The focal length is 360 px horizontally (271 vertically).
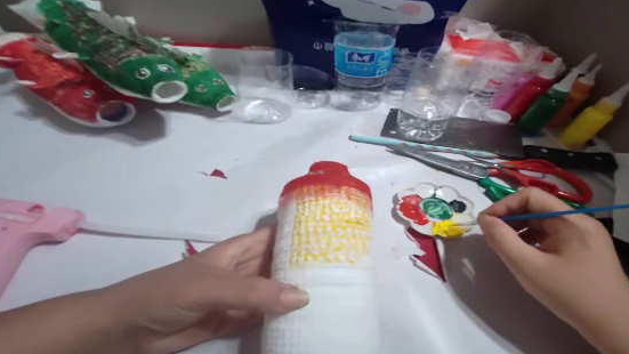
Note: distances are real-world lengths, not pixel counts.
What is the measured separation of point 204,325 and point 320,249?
0.315ft

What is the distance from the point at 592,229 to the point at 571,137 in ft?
0.874

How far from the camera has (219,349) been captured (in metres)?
0.255

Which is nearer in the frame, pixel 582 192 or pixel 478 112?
pixel 582 192

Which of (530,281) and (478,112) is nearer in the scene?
(530,281)

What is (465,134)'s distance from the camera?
423 millimetres

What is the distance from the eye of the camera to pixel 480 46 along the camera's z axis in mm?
420

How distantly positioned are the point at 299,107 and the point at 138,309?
33.5cm

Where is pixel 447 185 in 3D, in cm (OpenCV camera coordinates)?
(13.6, 1.2, 35.5)

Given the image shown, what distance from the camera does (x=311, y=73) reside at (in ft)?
1.433

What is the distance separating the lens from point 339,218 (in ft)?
0.744

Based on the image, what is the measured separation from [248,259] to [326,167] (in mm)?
98

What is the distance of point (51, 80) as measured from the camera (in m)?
0.374

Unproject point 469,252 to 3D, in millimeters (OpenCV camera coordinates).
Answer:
(135, 88, 303)

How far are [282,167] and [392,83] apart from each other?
205 mm

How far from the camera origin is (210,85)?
15.57 inches

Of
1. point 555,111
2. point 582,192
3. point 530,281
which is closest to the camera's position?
point 530,281

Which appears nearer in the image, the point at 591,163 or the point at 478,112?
the point at 591,163

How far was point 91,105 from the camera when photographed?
1.197ft

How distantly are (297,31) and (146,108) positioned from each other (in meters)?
0.212

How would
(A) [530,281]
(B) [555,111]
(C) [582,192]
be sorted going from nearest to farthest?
(A) [530,281] < (C) [582,192] < (B) [555,111]

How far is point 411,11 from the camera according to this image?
1.163ft

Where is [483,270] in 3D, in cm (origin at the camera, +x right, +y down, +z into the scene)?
(14.2, 10.5, 29.3)
